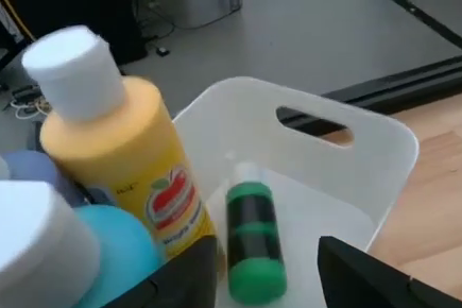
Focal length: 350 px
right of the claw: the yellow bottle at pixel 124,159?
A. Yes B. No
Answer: B.
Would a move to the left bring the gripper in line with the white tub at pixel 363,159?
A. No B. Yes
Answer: A.
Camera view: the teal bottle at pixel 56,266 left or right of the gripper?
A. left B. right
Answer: A.
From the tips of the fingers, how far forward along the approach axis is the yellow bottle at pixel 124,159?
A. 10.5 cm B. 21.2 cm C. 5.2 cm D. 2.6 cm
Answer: D.
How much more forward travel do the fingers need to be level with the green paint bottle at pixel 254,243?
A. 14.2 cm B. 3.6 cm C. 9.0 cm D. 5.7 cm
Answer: C.
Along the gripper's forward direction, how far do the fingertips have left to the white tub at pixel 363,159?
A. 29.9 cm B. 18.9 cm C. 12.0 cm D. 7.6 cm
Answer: C.
